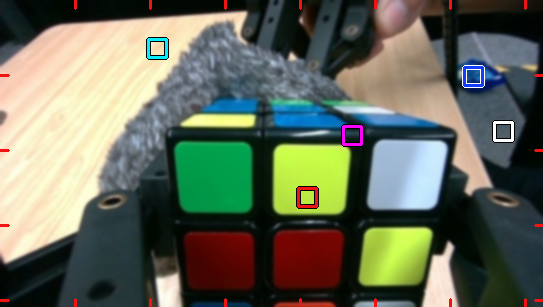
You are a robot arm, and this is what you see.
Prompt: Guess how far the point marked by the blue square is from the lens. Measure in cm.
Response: Approximately 120.1 centimeters.

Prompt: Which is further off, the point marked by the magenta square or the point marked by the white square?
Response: I'd go with the point marked by the white square.

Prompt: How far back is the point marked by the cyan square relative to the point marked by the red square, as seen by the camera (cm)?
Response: That's about 32.6 centimeters.

